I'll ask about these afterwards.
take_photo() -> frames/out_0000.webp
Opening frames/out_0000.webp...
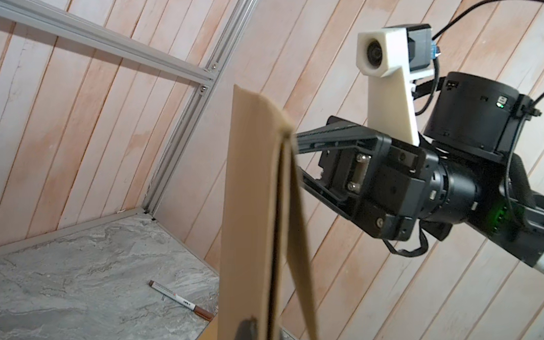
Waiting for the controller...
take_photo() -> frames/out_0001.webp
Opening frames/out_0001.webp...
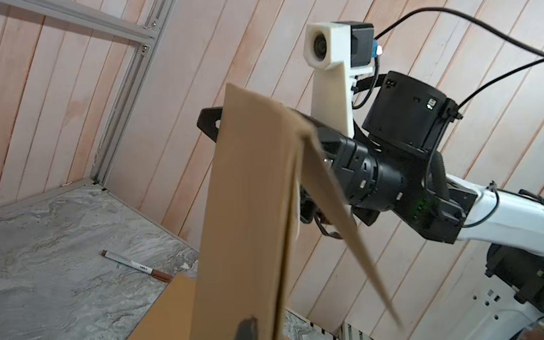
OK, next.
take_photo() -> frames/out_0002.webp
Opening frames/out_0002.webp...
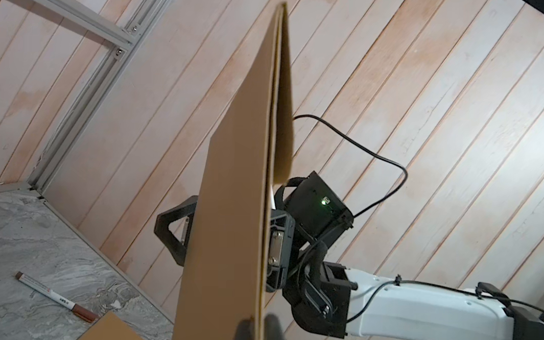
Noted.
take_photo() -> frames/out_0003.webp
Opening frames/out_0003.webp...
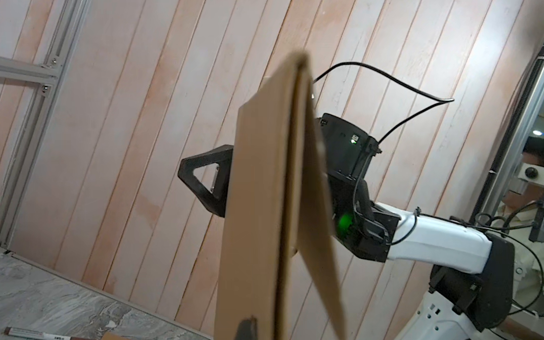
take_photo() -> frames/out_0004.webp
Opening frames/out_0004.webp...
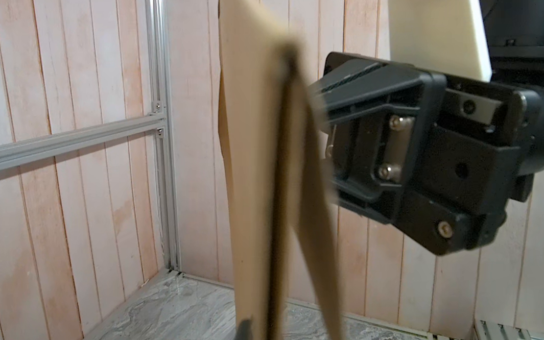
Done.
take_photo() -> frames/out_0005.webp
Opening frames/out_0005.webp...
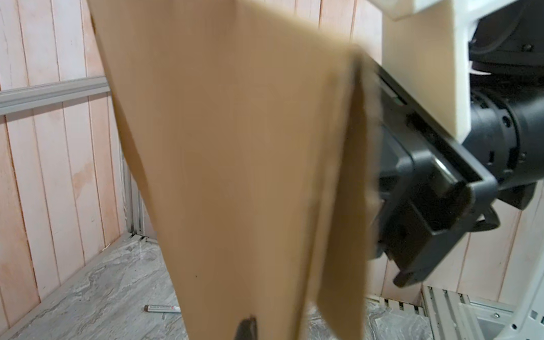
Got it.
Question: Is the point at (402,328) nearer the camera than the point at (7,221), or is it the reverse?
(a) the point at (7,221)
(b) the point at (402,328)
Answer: a

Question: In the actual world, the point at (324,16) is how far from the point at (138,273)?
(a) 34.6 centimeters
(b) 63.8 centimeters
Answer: b

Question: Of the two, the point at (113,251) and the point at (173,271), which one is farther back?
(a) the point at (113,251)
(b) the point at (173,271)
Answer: a

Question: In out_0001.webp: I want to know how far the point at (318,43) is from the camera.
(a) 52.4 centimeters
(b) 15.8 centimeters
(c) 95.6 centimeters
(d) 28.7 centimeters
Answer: d

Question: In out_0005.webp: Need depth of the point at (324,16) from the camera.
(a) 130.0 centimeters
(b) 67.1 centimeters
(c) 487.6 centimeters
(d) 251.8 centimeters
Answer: b

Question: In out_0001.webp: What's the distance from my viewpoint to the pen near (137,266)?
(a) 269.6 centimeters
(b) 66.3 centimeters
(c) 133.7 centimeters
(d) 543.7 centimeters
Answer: b

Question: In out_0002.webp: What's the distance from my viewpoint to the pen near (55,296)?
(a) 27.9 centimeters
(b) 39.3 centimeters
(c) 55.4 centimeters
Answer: c

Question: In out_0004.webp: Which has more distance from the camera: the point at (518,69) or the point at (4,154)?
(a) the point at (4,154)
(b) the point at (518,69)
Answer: a

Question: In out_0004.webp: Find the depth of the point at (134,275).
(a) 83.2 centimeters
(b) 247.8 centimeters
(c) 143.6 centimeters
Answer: a

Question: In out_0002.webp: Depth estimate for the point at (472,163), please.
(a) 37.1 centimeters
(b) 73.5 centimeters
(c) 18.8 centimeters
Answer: b

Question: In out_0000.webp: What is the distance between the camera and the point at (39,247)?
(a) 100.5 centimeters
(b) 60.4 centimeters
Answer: b

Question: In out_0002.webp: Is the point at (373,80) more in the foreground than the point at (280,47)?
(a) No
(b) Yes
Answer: a

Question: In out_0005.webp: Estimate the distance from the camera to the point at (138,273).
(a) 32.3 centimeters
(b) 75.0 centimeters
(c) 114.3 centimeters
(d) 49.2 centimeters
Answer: b

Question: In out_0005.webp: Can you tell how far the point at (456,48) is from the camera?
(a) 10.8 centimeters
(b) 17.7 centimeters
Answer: a

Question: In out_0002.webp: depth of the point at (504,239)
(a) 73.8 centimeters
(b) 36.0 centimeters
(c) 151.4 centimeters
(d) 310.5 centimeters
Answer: a

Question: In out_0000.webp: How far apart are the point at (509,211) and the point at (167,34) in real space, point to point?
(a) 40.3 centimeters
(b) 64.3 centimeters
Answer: b

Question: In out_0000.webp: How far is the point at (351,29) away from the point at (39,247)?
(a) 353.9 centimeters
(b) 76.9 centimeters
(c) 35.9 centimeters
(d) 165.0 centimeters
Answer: b

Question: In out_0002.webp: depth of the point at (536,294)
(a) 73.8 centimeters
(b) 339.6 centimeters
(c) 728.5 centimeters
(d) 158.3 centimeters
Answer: a

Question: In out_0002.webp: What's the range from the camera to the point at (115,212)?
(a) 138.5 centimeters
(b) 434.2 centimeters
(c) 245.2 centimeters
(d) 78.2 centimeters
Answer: d

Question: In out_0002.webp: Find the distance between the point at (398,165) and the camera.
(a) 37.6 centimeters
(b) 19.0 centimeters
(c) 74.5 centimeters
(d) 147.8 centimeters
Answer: c

